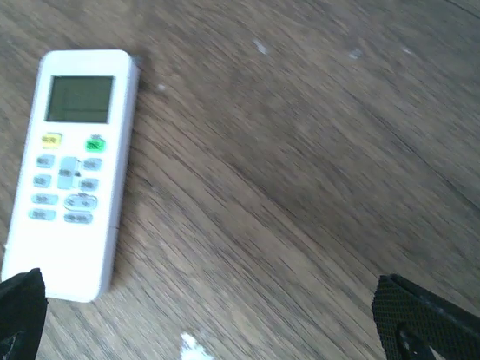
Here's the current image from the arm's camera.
what's the forward distance to the remote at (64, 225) from the fingertips along the gripper's pointing direction
Reply in plain English.

For the fingertips to be even with the remote, the arm must advance 6.9 cm.

Is the gap between the fingertips and the yellow button at (50, 139) smaller than 9 cm?

no

How far apart are the jaw tips and the green button at (95, 145)? Reply in plain English.

The distance from the fingertips to the green button at (95, 145) is 11.1 cm.

Is the remote right of the gripper or left of it? Reply in plain English.

To grasp the remote, the jaws have to slide left.

